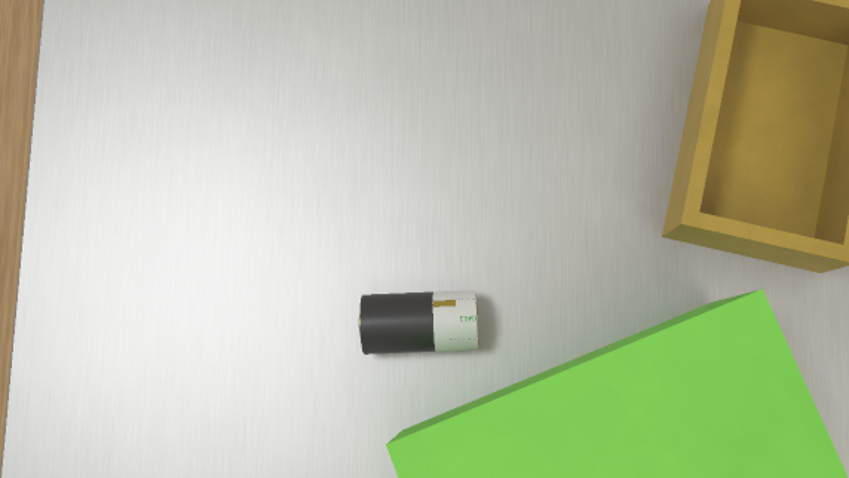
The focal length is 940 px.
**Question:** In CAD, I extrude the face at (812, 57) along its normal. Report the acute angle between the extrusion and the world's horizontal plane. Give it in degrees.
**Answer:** 90°

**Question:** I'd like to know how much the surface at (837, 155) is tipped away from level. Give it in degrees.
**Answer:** 90°

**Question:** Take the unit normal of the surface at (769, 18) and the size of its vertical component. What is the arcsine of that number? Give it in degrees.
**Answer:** 0°

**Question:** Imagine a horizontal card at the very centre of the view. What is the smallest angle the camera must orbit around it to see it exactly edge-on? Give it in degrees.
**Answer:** 82°

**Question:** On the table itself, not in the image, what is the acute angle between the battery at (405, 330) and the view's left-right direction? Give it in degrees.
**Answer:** 2°

